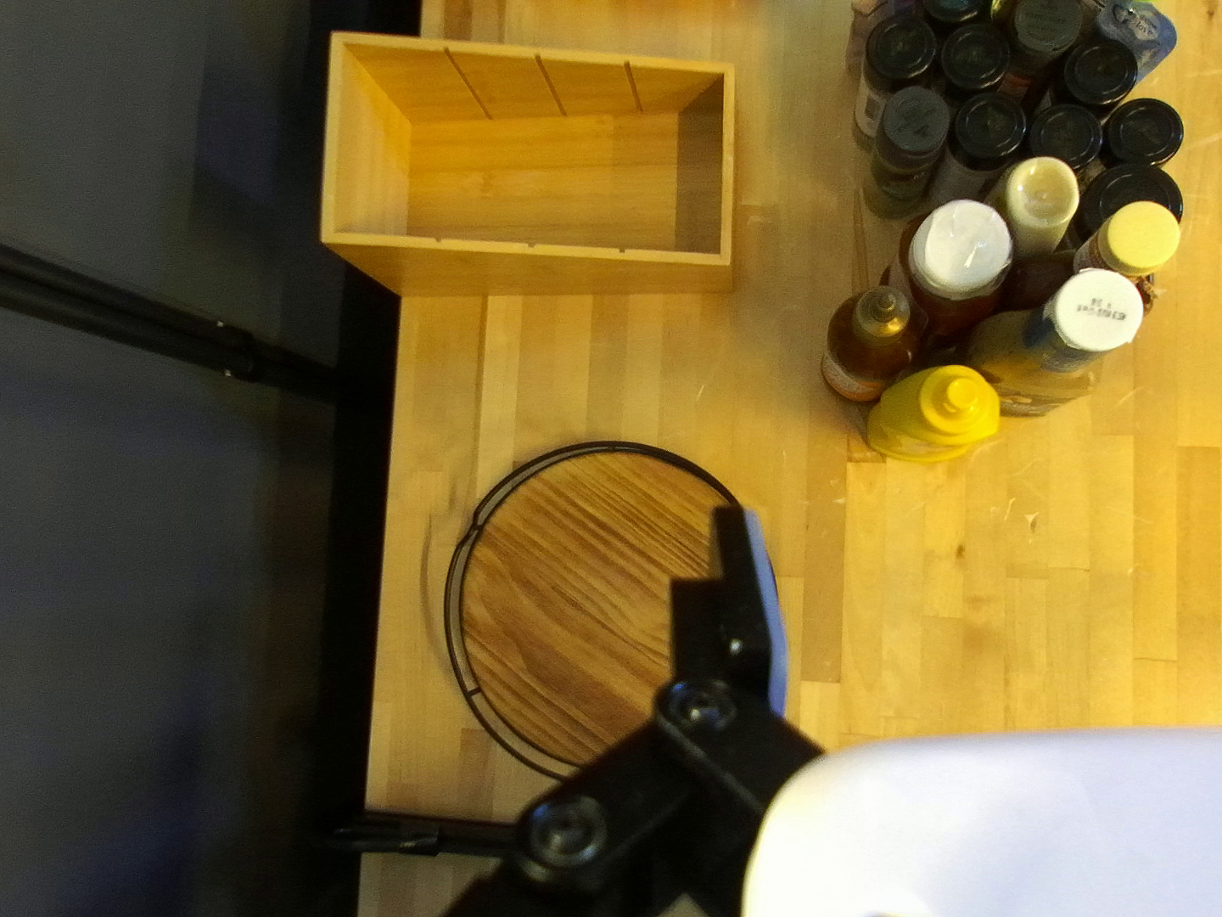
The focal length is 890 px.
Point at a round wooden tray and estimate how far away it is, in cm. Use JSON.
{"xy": [590, 530], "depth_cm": 65.4}
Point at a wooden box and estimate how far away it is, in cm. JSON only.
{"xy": [528, 177], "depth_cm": 70.1}
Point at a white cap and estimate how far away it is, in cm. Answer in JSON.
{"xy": [963, 240], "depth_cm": 51.1}
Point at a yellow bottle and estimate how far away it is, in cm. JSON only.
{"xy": [935, 415], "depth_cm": 51.7}
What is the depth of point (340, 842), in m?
0.643
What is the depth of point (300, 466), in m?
0.858
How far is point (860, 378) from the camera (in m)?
0.575
